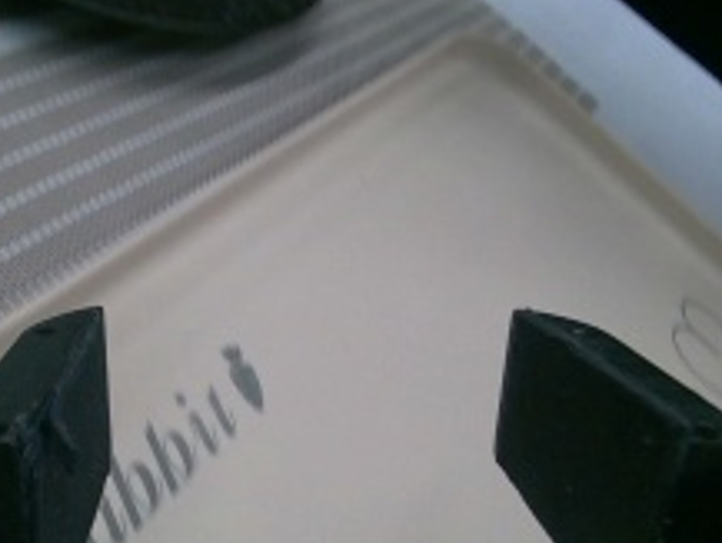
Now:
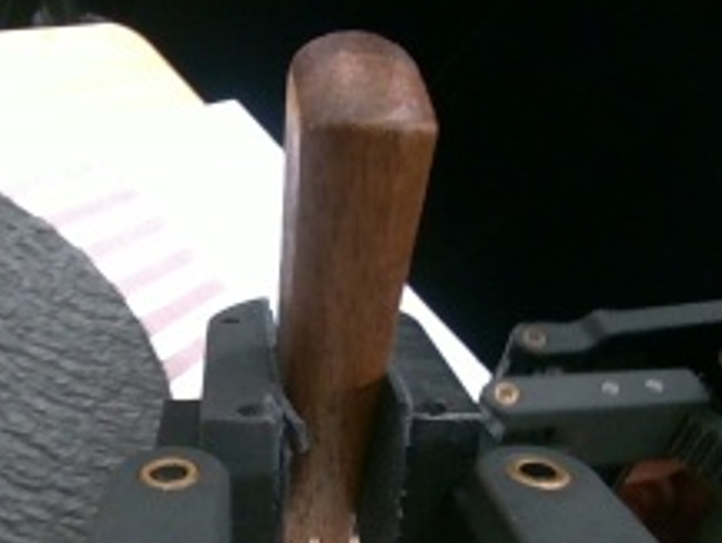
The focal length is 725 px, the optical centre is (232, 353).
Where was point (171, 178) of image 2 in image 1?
out of view
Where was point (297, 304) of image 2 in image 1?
moved
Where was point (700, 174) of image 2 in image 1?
out of view
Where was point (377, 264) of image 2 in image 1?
moved
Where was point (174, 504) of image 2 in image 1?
on the gripper
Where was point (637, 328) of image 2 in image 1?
moved
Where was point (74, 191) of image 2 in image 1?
out of view
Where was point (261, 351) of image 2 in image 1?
on the gripper
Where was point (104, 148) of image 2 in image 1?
out of view
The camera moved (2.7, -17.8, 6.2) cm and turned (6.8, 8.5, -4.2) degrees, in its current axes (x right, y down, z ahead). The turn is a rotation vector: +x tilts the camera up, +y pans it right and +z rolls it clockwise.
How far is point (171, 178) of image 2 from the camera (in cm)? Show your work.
Match in image 1: out of view, so can't triangulate
Depth by eye: about 41.5 cm
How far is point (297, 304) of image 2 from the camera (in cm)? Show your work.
Match in image 1: it moved, so can't triangulate
Depth by eye: about 8.2 cm
